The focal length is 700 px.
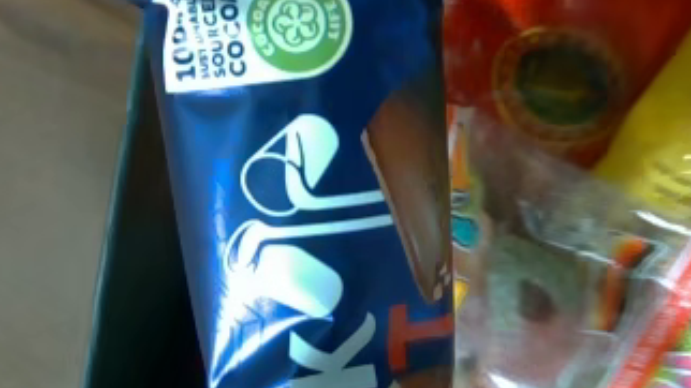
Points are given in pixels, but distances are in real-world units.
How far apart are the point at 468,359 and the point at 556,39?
7.0 cm

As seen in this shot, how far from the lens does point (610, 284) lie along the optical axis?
14.0 centimetres

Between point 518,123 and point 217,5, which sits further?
point 518,123

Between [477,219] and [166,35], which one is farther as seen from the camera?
[477,219]

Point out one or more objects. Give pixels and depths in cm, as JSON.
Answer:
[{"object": "blue foil-wrapped milk chocolate bar", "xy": [288, 279], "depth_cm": 6.6}]

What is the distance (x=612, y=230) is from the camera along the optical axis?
138mm

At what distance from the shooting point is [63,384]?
259mm

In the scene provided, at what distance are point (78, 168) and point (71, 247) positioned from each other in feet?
0.097

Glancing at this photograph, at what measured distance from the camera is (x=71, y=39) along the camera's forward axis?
22.1cm

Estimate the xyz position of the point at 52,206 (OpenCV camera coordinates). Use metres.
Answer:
(-0.102, 0.005, 0.239)

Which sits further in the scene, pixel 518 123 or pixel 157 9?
pixel 518 123

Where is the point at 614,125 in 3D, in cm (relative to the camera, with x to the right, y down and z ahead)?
(5.4, -1.4, 14.1)

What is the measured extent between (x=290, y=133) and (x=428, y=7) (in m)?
0.019

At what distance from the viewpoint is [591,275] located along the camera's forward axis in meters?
0.141

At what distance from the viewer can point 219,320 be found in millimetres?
69

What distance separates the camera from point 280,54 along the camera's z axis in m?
0.063

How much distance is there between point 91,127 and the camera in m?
0.227

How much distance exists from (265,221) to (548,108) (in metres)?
0.095
